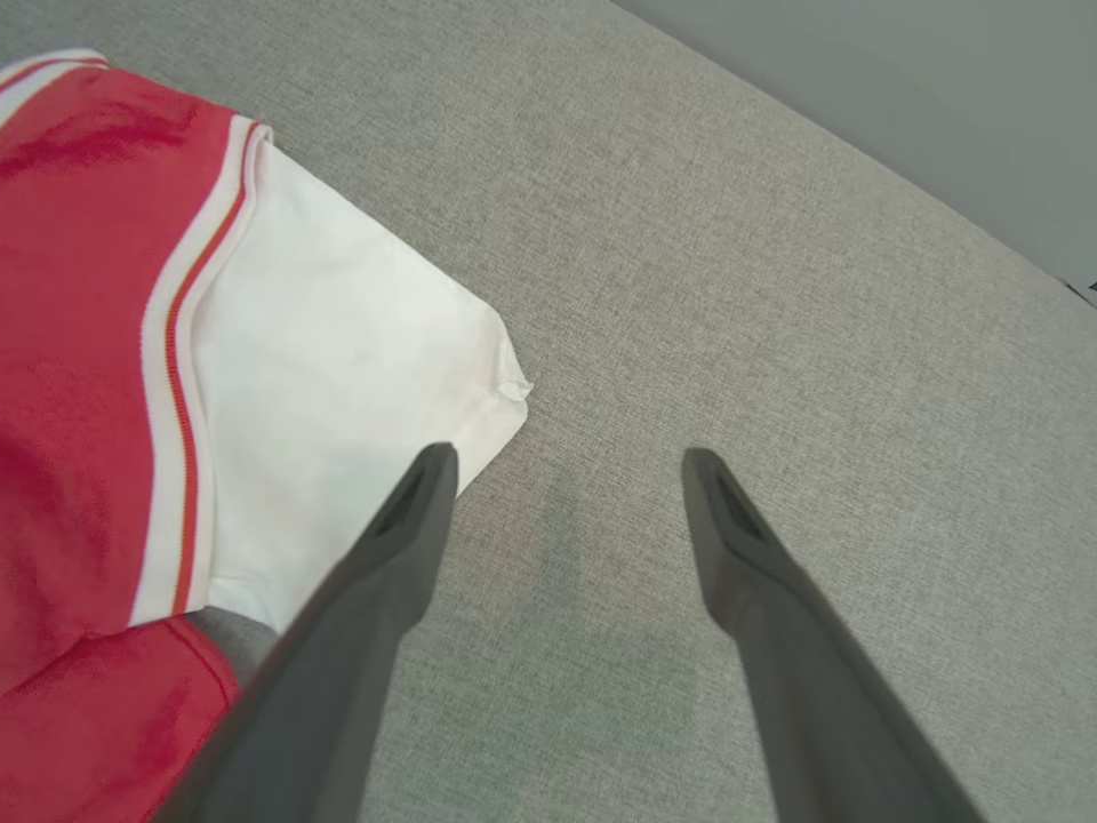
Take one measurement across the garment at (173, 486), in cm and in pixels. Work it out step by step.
Real span: about 19.6 cm
Edges: (173, 92), (173, 722)
Apparent span = 722 - 92 = 630 px
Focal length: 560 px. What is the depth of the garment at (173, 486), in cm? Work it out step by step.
Depth = focal length * real span / apparent span = 560 * 19.6 / 630 = 17.4 cm
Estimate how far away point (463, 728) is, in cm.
18.0
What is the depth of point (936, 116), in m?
0.410
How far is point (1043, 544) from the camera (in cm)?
23.5
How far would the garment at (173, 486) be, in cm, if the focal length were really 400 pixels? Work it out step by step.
Depth = focal length * real span / apparent span = 400 * 19.6 / 630 = 12.4 cm
